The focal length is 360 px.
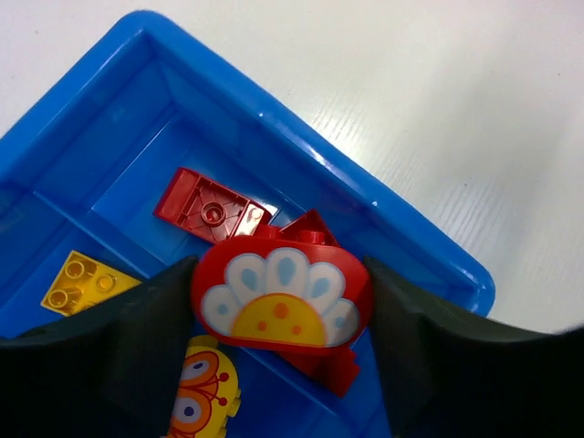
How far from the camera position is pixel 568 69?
0.28 m

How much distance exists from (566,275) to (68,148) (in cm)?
31.8

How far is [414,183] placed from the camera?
24.5 centimetres

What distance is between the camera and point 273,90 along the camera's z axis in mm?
238

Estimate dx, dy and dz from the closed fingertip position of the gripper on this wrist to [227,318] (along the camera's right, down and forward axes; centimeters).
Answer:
(-1.6, 1.4, -3.1)

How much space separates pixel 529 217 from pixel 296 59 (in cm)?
20.1

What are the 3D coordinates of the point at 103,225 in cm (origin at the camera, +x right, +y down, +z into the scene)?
(-10.3, 0.3, 19.1)

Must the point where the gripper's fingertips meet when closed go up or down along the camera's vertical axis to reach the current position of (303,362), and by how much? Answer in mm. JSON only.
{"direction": "down", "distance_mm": 56}

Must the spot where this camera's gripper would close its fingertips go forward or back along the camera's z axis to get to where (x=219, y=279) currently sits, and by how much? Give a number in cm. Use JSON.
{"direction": "back", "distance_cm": 3.3}

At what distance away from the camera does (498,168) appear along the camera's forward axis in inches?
10.11

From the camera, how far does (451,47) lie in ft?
0.86

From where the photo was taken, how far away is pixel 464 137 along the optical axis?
255mm

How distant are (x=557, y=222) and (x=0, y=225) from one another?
33.5 cm

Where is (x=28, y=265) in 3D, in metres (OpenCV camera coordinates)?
(-0.144, 0.025, 0.191)

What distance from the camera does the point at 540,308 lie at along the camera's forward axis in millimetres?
249

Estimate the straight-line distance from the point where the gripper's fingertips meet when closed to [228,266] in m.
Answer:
0.04

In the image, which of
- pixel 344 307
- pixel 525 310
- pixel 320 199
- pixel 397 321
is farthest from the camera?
pixel 525 310

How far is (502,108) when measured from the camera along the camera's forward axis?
26.3 cm

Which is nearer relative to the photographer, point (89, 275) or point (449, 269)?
point (449, 269)

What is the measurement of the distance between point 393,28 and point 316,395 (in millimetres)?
247

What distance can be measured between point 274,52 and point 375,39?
0.244 feet

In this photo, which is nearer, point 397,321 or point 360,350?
point 397,321

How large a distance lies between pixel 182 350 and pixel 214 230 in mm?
84

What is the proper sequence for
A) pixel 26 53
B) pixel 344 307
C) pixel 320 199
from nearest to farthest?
pixel 344 307 < pixel 320 199 < pixel 26 53

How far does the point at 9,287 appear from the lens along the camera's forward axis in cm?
18.9

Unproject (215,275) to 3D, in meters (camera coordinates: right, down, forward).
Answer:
(-0.026, 0.018, 0.116)
